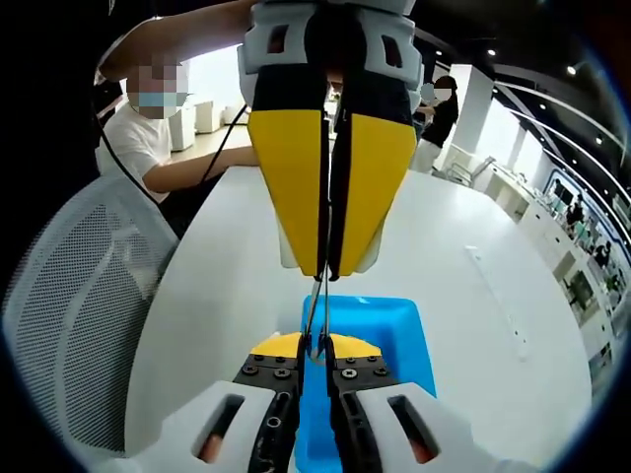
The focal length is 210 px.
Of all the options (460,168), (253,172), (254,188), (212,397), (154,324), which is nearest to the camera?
(212,397)

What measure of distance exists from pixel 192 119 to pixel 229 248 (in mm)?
3597

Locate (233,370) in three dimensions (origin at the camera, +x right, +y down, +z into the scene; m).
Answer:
(-0.085, 0.129, 0.169)

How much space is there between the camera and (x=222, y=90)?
299.8cm

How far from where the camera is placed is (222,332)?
7.79 inches

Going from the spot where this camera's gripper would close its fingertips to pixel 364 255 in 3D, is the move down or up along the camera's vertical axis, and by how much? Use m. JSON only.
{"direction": "up", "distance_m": 0.058}

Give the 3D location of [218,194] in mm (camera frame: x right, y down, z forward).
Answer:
(-208, -99, 397)

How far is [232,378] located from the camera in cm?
16.1

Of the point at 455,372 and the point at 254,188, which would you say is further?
the point at 254,188

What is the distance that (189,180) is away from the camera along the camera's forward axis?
0.47m

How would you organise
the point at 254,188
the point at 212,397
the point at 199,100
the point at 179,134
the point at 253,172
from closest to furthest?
the point at 212,397 → the point at 254,188 → the point at 253,172 → the point at 179,134 → the point at 199,100

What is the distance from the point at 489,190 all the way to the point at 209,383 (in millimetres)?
3298

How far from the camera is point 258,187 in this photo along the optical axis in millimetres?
437

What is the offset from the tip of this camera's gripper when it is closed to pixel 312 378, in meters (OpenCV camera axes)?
(-0.009, 0.074, 0.049)

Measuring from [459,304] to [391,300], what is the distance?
175 millimetres

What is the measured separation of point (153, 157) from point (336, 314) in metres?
0.65

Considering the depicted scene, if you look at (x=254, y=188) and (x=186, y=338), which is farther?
(x=254, y=188)

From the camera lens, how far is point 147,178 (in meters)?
0.43

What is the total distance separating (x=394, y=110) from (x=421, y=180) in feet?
2.41

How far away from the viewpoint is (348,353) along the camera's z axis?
0.278 ft

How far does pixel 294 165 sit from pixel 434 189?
732mm

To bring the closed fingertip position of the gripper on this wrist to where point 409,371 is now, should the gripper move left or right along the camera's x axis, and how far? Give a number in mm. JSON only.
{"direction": "right", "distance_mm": 90}

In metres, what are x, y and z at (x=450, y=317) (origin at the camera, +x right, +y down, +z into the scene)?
(0.198, 0.114, 0.252)

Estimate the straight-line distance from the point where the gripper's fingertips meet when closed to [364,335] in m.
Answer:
0.12

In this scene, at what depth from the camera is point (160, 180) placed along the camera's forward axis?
1.452 feet

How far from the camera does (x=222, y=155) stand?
492 mm

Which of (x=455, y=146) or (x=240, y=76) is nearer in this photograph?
(x=240, y=76)
